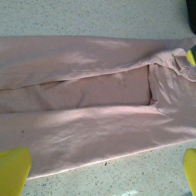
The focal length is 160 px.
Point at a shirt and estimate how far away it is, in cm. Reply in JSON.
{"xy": [96, 122], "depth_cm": 30.3}
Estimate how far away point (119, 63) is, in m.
0.35
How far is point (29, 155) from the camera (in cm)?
9.2
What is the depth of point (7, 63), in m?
0.27
